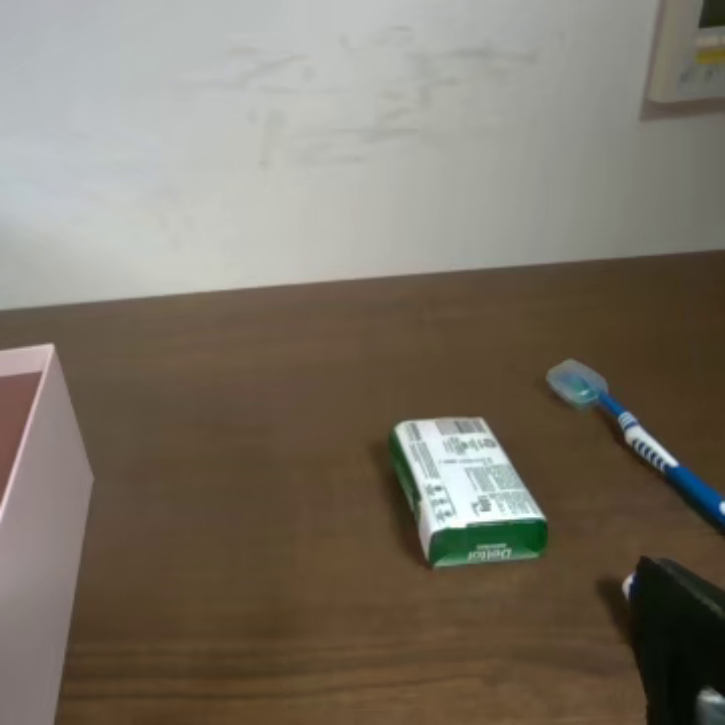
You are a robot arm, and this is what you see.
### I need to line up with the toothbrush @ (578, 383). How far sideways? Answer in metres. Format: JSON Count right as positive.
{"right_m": 0.188}

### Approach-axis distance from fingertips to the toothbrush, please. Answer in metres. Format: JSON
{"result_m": 0.306}

